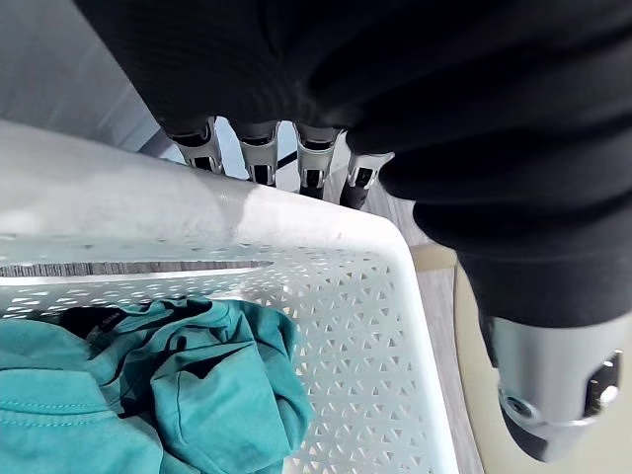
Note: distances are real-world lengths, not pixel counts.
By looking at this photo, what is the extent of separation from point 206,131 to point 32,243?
70 mm

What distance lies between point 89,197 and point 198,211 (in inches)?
0.87

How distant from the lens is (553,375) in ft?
0.265

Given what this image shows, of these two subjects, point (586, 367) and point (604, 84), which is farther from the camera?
point (586, 367)

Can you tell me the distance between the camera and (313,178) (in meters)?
0.164

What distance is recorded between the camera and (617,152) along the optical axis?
0.150 ft

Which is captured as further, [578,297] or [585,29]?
[578,297]

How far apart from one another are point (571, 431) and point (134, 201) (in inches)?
5.24

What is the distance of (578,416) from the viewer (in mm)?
83

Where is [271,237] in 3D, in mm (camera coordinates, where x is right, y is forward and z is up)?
(-17, 94, 3)

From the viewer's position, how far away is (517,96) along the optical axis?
0.143 ft

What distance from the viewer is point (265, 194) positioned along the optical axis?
0.299 ft

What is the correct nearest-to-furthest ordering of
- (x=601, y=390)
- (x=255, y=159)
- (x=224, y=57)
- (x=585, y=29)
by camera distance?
(x=585, y=29), (x=224, y=57), (x=601, y=390), (x=255, y=159)

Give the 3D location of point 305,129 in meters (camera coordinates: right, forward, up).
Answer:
(-0.007, 0.118, 0.046)

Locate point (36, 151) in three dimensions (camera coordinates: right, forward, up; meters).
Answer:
(-0.055, 0.056, 0.018)

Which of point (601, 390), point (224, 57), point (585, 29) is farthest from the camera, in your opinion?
point (601, 390)

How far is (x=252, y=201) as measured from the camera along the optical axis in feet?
0.286

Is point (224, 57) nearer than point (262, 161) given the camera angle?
Yes

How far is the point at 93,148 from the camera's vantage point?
63 millimetres

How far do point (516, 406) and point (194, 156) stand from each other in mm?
154

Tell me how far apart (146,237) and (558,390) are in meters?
0.115

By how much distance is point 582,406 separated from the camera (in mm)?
82

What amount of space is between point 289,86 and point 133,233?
48 mm
